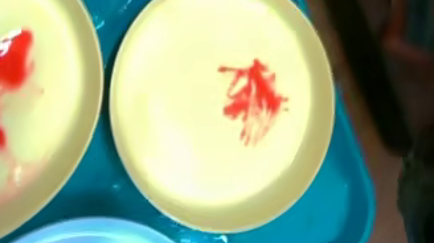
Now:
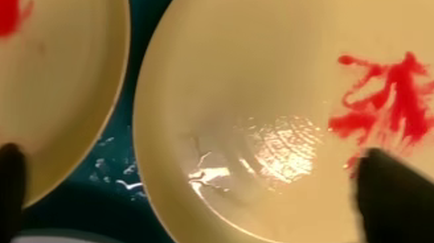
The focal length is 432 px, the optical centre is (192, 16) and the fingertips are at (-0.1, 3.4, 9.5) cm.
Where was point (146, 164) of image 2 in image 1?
[126, 161]
